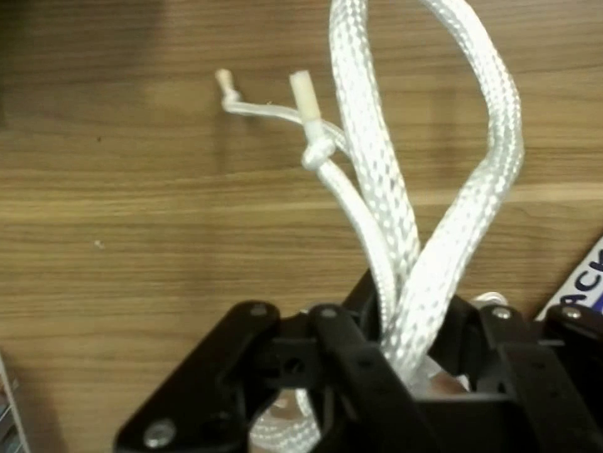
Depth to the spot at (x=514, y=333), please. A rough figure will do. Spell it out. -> One hundred sixteen millimetres
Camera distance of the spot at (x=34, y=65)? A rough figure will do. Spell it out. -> Two hundred ninety-eight millimetres
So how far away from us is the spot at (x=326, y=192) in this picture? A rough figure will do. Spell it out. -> Three hundred twenty-four millimetres
